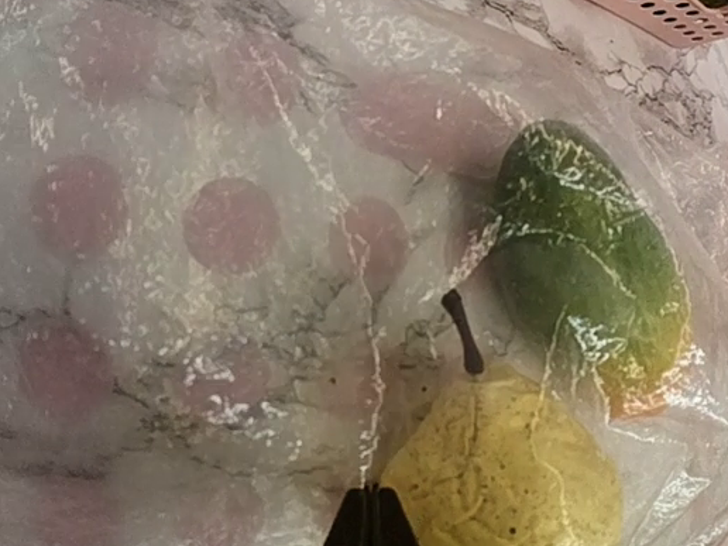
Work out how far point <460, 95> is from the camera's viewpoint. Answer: 16 cm
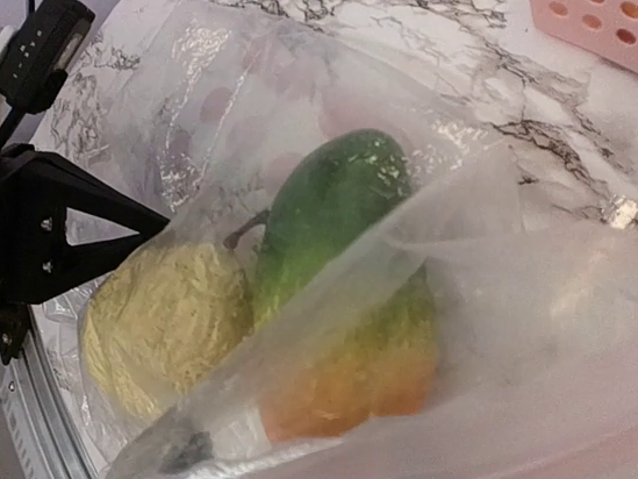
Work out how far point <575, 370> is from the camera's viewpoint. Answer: 12 cm
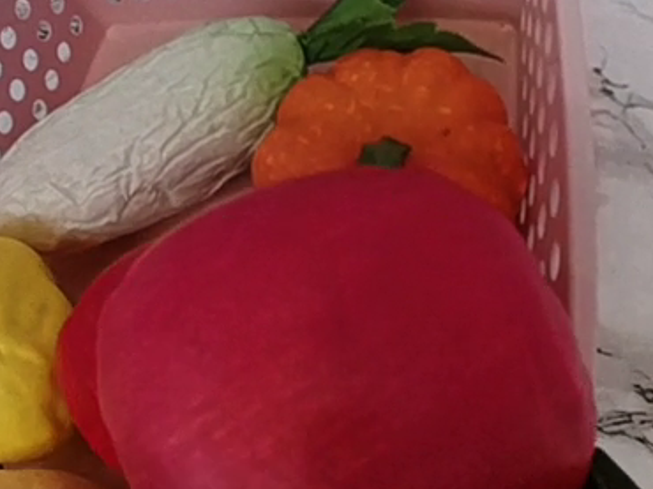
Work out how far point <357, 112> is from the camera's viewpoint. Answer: 16 cm
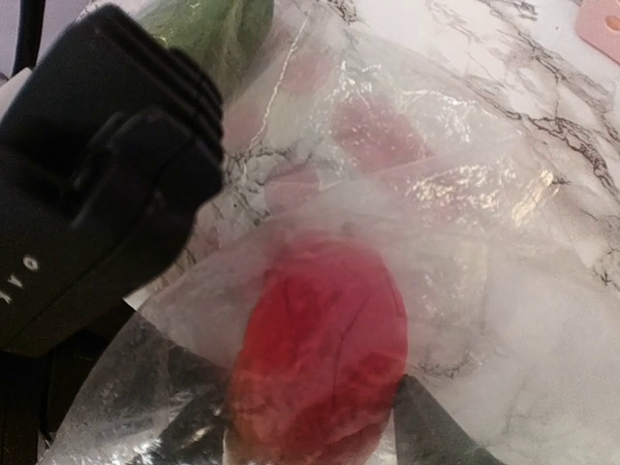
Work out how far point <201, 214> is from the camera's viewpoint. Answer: 16 cm
